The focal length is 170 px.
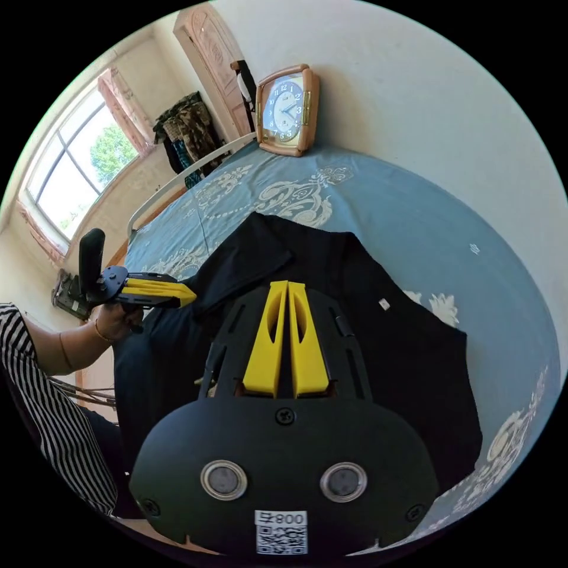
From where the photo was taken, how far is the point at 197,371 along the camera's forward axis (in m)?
0.237

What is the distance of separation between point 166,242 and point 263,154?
568 millimetres

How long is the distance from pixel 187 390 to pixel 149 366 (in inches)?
5.15

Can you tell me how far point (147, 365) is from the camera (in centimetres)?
26.5

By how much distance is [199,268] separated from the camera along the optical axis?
13.05 inches

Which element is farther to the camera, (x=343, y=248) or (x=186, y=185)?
(x=186, y=185)

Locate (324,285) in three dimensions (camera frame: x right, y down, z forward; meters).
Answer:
(0.059, -0.004, 0.245)

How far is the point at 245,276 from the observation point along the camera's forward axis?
0.291 metres

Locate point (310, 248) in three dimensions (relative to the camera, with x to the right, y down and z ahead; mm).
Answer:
(43, -70, 283)

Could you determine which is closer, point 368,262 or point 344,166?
point 368,262

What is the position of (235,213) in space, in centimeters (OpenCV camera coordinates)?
(-14.3, -21.1, 43.0)

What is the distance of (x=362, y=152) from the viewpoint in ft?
1.347

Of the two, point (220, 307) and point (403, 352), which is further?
point (220, 307)

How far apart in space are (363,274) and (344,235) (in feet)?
0.229

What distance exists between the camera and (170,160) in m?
1.564

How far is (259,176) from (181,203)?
0.404m

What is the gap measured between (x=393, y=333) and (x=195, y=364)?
0.312 metres

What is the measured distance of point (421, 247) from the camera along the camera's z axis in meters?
0.227

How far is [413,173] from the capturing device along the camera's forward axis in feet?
1.019

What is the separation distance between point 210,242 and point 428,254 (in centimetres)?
48.1

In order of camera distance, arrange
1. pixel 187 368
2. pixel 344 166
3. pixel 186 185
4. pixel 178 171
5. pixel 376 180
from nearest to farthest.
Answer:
pixel 187 368
pixel 376 180
pixel 344 166
pixel 178 171
pixel 186 185

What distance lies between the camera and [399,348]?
0.576ft

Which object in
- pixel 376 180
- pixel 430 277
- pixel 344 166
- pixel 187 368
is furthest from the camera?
pixel 344 166
